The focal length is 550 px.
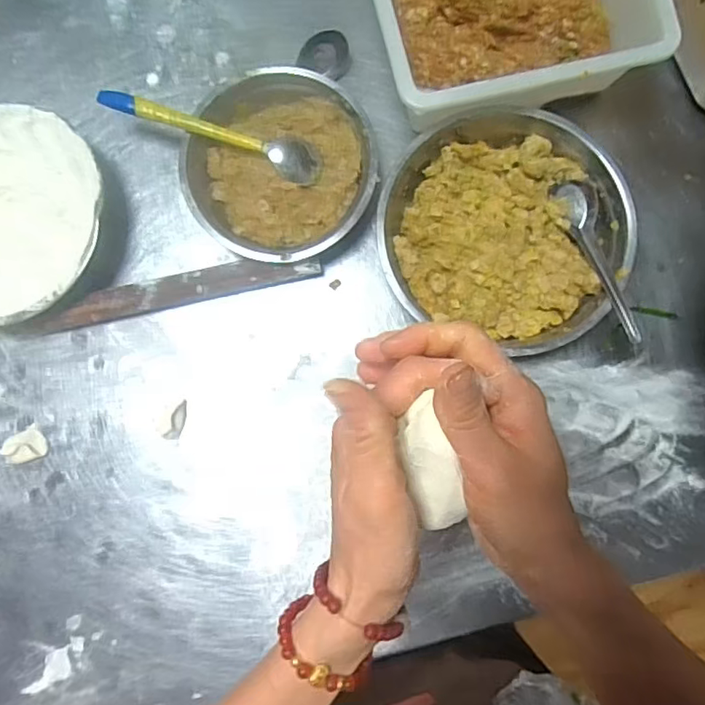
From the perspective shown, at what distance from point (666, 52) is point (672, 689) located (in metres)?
0.477

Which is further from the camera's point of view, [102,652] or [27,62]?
[27,62]

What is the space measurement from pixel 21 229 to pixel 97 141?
0.120 metres

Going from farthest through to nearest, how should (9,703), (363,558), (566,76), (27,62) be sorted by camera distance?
(27,62), (9,703), (566,76), (363,558)

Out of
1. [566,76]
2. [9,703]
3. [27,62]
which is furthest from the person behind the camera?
[27,62]

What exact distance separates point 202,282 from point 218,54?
245 mm

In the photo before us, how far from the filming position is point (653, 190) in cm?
55.4

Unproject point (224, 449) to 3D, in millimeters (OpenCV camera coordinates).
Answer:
(-122, 93, 527)

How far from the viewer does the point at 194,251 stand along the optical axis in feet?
1.799

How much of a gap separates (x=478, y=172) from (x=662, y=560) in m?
0.401

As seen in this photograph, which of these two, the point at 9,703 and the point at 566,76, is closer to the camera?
the point at 566,76

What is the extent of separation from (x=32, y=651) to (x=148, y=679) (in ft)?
0.369

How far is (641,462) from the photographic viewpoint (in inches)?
20.51

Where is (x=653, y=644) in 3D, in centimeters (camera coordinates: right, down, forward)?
(13.2, 12.7, 24.1)

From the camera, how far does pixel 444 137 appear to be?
1.693 ft

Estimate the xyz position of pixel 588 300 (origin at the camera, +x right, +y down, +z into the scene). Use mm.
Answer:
(212, -47, 496)

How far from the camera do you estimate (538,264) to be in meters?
0.508

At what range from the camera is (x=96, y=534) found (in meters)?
0.523

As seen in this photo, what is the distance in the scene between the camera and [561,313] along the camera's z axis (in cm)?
49.1

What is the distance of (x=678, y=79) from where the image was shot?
554 millimetres

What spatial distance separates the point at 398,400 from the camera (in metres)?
0.238

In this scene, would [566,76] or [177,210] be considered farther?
[177,210]

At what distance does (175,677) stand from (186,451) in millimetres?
205
